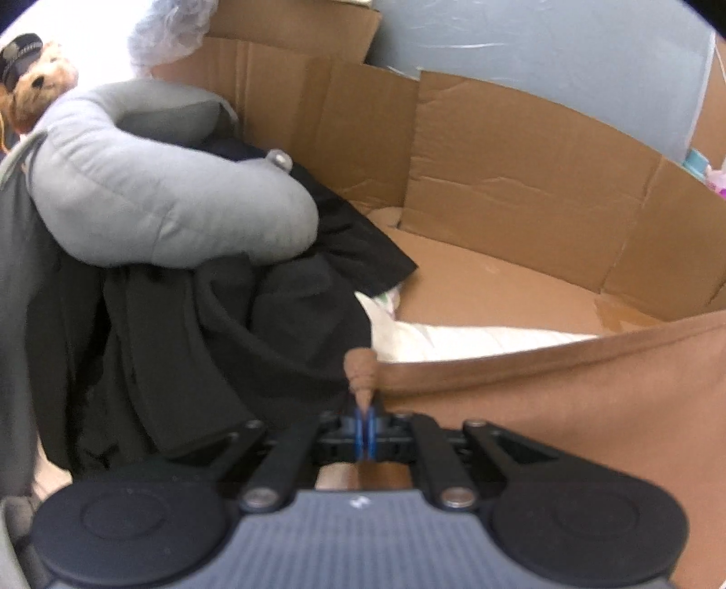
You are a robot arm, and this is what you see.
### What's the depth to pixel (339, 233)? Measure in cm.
33.3 cm.

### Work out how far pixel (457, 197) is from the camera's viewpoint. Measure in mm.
363 mm.

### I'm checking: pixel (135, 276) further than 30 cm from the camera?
No.

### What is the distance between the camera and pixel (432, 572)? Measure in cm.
3.9 cm.

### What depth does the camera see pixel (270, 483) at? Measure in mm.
63 mm.

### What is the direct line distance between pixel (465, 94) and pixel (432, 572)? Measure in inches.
14.3 in.

